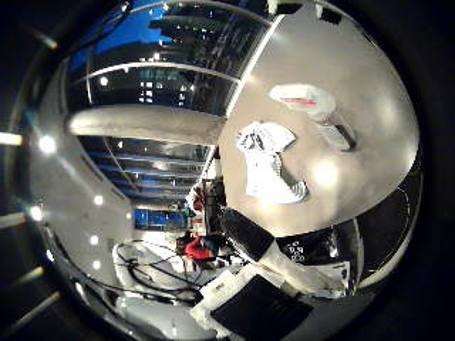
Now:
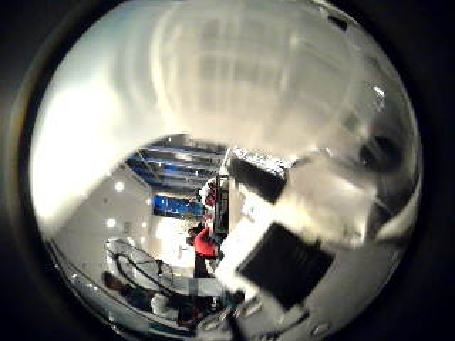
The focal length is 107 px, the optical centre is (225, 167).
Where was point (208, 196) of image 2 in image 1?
[196, 201]
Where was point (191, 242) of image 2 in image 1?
[180, 252]
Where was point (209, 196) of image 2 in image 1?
[198, 201]
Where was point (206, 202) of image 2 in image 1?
[194, 207]
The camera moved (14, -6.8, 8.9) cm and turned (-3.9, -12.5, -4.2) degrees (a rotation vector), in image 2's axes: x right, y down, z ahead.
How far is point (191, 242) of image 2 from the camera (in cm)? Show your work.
In image 1: (180, 252)
Lens distortion: too large to triangulate
Estimated depth ≈ 205.6 cm
